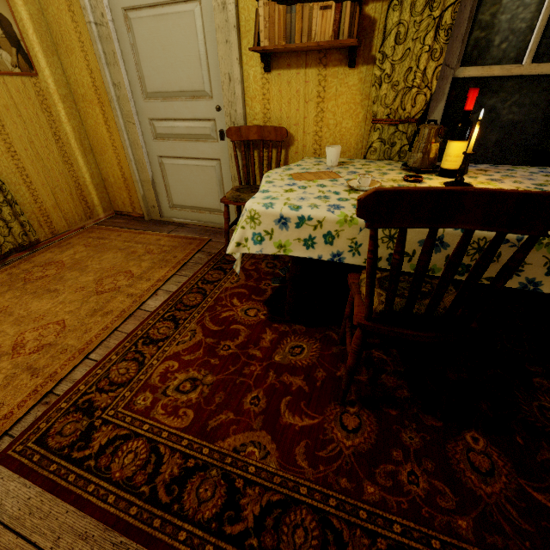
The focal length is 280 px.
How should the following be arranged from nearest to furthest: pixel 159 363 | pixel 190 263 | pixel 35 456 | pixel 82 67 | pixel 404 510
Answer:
pixel 404 510 < pixel 35 456 < pixel 159 363 < pixel 190 263 < pixel 82 67

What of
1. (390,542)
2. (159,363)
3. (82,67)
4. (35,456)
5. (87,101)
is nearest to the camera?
(390,542)

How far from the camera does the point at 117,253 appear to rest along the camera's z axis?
9.27ft

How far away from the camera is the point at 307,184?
1.69 m

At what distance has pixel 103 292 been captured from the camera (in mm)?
2254

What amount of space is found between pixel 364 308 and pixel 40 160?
3560mm

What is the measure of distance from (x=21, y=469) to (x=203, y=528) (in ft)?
2.82

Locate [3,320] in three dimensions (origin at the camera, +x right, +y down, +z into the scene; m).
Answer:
(-1.97, 0.33, 2.00)

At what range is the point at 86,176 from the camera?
334 cm

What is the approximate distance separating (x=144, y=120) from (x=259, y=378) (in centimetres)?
297

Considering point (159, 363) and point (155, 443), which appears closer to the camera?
point (155, 443)

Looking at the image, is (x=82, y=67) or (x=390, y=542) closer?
(x=390, y=542)

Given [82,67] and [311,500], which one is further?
[82,67]

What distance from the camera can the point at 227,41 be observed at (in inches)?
90.1

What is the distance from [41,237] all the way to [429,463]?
387 cm

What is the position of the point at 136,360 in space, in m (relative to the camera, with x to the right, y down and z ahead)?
(-0.84, 0.52, 1.67)

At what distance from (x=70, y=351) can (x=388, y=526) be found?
6.25 feet

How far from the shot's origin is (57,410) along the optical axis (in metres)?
1.42

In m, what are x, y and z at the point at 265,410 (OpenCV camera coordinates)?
(-0.05, 0.68, 1.39)

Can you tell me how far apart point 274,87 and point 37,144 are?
2.48m

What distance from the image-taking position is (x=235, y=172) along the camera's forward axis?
288cm

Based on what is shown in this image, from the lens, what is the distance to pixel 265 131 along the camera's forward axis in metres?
2.43

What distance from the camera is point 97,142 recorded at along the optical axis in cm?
326
